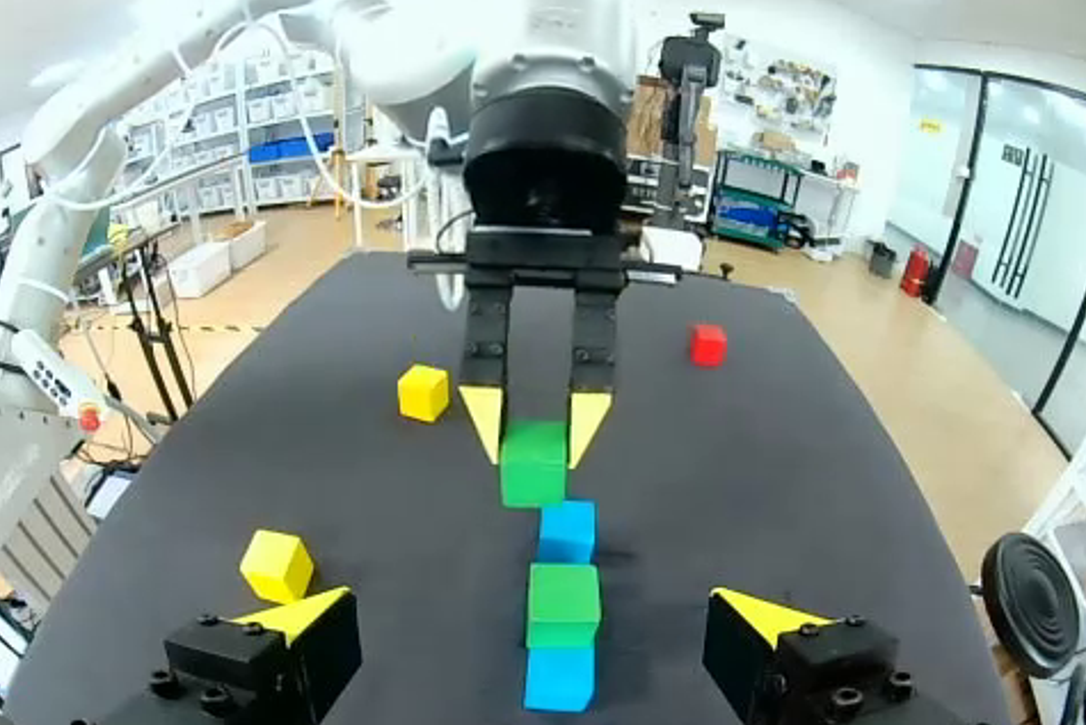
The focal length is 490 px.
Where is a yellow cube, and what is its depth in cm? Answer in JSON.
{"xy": [277, 563], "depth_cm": 22.4}
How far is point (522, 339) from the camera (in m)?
0.484
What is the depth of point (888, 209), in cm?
359.3
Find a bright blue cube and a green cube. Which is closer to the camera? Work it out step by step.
Bright blue cube: at (568, 524), depth ~ 26.7 cm
Green cube: at (563, 620), depth ~ 18.9 cm
Depths: 18.9 < 26.7
Closer to the camera: green cube
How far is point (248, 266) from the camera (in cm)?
262.6
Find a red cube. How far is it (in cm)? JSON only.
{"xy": [709, 341], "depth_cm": 46.0}
